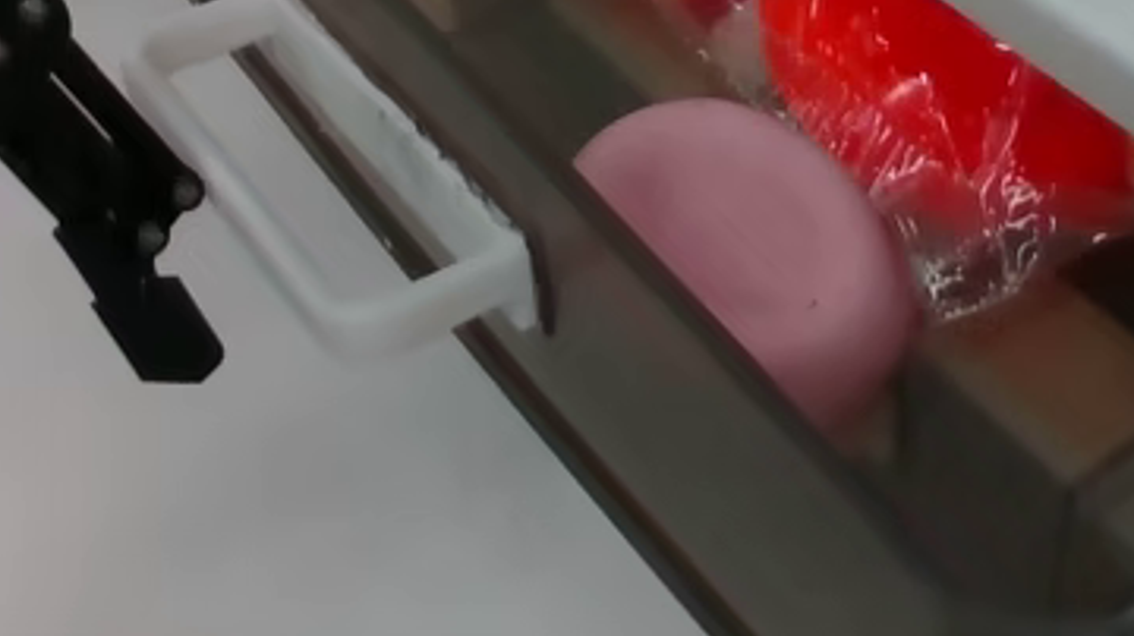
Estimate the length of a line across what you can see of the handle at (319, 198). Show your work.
Physical span ≈ 3.7 cm
Opposite edges: (258, 257), (404, 118)
Span in the image = √((404 - 258)² + (257 - 118)²) = 202 px
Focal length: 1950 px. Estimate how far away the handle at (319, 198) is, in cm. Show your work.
Depth = focal length · physical span / span in the image = 1950 · 3.7 / 202 = 35.7 cm
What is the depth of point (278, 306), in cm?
65.1
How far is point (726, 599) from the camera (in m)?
0.333
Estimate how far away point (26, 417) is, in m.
0.628
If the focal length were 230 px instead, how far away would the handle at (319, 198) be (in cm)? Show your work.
Depth = focal length · physical span / span in the image = 230 · 3.7 / 202 = 4.2 cm
